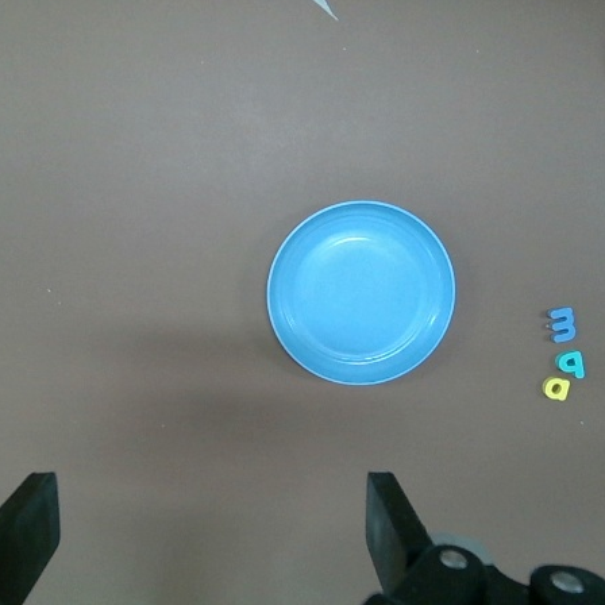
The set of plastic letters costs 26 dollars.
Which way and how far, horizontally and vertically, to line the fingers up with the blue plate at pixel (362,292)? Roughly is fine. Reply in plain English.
The end effector points straight at the blue plate at pixel (362,292) after shifting 13 centimeters to the right and 2 centimeters up.
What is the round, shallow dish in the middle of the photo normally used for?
It is normally used for serving or holding food.
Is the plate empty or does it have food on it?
Empty
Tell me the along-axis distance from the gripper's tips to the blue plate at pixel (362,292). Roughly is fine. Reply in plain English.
The approach depth from the fingertips to the blue plate at pixel (362,292) is about 40 centimeters.
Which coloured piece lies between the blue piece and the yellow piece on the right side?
The teal letter-shaped piece
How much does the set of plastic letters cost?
26 dollars
